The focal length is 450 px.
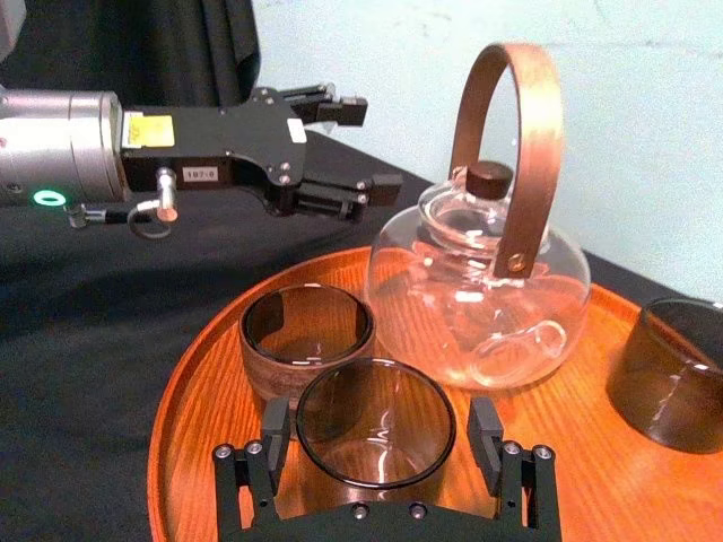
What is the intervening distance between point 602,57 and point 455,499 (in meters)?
0.372

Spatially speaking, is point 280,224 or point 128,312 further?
point 280,224

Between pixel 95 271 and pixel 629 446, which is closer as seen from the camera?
pixel 629 446

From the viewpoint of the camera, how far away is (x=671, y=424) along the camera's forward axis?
0.762 ft

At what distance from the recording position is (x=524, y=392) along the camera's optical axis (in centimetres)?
26.9

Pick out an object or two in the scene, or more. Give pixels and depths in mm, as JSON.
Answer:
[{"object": "tray", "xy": [193, 451], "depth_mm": 229}]

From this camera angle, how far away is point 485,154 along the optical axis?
1.642ft

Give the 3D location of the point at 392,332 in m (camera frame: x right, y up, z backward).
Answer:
(0.017, -0.033, -0.271)

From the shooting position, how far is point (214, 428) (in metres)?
0.241

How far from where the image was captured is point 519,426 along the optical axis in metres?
0.248

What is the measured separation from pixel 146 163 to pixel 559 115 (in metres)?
0.204

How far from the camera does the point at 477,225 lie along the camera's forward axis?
0.255 meters

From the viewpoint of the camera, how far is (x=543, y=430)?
246 mm

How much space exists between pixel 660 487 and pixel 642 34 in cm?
33.1

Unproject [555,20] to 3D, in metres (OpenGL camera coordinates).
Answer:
(0.172, 0.232, -0.396)

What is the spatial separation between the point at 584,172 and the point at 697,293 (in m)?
0.142

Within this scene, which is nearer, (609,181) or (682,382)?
(682,382)

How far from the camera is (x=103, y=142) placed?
0.728 ft
